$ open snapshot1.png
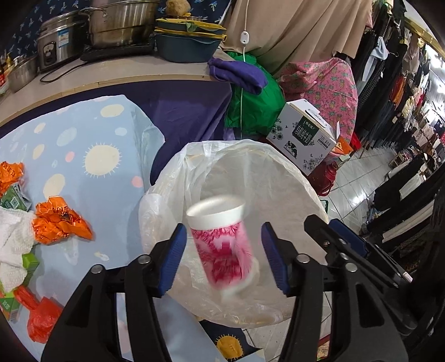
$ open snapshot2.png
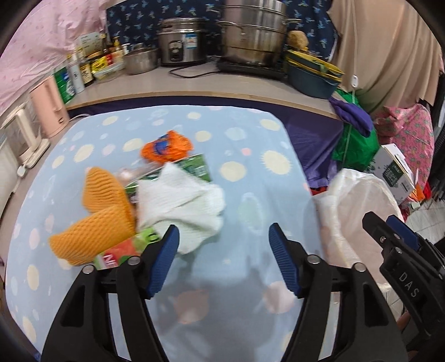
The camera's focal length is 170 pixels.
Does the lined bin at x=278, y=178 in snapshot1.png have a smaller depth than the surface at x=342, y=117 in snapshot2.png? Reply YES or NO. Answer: YES.
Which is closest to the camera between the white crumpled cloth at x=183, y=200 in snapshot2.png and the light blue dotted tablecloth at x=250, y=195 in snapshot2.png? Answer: The white crumpled cloth.
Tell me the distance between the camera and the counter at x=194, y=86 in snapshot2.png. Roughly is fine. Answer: ~48 cm.
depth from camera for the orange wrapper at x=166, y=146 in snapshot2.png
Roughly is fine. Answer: ~25 cm.
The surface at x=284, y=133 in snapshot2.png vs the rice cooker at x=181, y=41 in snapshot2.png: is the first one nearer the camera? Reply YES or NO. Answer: YES.
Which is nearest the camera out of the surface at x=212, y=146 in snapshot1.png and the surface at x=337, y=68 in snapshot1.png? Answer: The surface at x=212, y=146 in snapshot1.png.
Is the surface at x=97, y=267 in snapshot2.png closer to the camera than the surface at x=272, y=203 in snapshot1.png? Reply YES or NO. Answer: YES.
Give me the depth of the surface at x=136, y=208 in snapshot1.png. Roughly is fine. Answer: ~20 cm.
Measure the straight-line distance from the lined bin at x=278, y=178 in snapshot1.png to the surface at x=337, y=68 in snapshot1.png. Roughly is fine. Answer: ~97 cm.
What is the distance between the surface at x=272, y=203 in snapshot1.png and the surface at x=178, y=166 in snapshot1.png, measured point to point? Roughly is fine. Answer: ~20 cm.
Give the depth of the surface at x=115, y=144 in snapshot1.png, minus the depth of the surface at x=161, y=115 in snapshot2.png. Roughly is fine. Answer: -16 cm.
